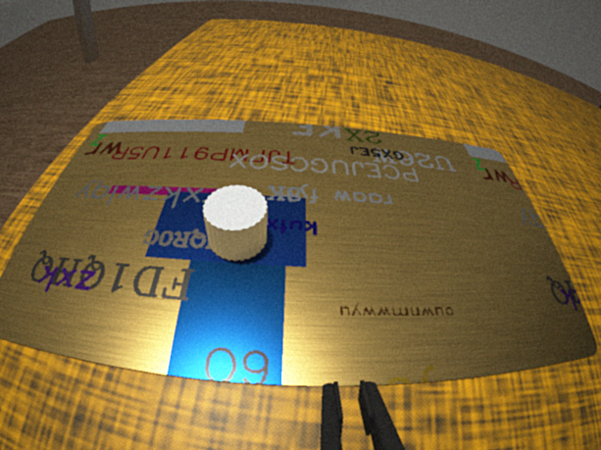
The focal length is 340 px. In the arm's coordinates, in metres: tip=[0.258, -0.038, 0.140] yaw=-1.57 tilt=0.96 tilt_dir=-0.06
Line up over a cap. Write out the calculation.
Cap: pixel (235, 222)
Spot straight below the gripper: (318, 426)
Offset right in the picture ≈ -0.047 m
Offset up in the picture ≈ 0.102 m
Picture right, in the arm's axes = (cos(yaw), sin(yaw)) = (cos(-1.57), sin(-1.57)) = (0.001, -1.000)
Picture up, in the arm's axes = (-sin(yaw), cos(yaw)) = (1.000, 0.001)
Move = offset right · picture right + offset up · picture up = -0.047 · (0.001, -1.000) + 0.102 · (1.000, 0.001) = (0.102, 0.047) m
Target = tip + move = (0.258, -0.038) + (0.102, 0.047) = (0.360, 0.009) m
Distance to move = √(0.102² + 0.047²) = 0.112 m
Lined up already (within 0.02 m)? 0.112 ≥ 0.02, so no
